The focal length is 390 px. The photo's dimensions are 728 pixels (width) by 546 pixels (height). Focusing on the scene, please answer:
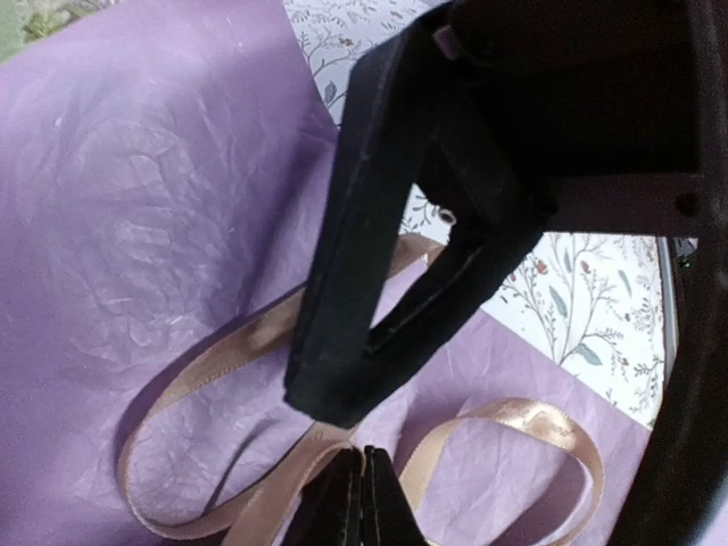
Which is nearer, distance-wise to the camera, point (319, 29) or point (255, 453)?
point (255, 453)

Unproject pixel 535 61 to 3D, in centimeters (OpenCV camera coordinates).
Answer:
(3.6, -4.3, 6.7)

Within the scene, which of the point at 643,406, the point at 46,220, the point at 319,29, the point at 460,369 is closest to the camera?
the point at 46,220

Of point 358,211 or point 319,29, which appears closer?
point 358,211

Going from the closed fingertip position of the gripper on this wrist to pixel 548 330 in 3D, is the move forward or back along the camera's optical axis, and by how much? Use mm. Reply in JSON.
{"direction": "forward", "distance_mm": 121}

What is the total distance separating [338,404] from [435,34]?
0.082 meters

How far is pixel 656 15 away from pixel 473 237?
6.7 centimetres

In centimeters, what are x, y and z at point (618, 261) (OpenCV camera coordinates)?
(22.7, -0.6, 29.0)

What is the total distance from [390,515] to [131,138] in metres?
0.095

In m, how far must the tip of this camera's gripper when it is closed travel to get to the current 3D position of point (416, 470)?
0.040

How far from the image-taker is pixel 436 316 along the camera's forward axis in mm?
80

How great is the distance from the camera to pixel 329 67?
0.264 metres

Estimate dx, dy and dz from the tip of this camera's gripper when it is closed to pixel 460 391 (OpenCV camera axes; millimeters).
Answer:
(43, 3, 67)

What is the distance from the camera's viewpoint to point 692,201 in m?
0.062

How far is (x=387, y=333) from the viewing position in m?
0.075

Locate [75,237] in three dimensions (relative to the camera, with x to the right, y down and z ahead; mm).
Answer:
(-60, -6, 66)

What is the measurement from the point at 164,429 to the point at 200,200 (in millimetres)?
51

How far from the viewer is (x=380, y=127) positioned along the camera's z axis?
69 mm

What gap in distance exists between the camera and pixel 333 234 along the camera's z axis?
0.066 metres

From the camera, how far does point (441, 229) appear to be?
0.219 meters

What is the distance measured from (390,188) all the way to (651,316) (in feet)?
1.076

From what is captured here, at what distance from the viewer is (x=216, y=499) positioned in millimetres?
72

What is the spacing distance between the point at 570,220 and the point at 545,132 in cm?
2.7

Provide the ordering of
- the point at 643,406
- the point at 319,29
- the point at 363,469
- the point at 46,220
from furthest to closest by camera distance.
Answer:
the point at 319,29 → the point at 643,406 → the point at 363,469 → the point at 46,220

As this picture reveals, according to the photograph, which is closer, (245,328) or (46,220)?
(46,220)

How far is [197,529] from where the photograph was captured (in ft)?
0.215

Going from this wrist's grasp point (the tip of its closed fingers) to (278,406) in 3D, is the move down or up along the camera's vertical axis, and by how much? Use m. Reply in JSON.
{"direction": "up", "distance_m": 0.018}
